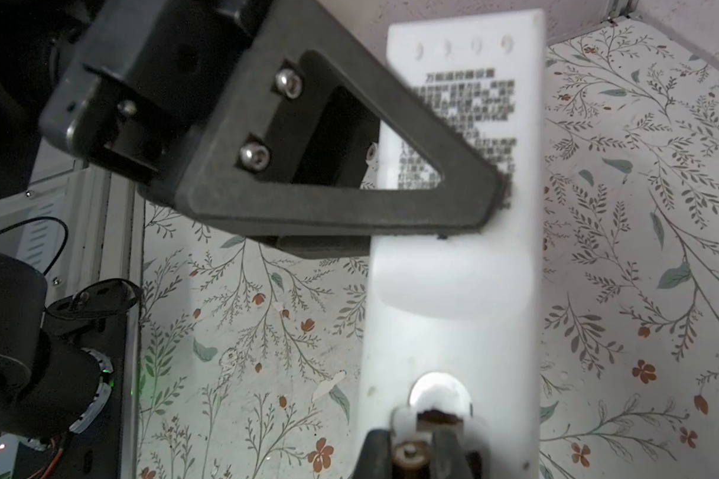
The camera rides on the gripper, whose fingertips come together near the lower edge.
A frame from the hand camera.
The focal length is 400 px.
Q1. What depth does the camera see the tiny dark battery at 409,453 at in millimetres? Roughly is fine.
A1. approx. 86mm

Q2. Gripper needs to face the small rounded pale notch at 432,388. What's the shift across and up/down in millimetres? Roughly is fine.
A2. 6mm right; 9mm up

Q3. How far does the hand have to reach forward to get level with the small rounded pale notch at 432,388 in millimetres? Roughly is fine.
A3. approx. 10mm

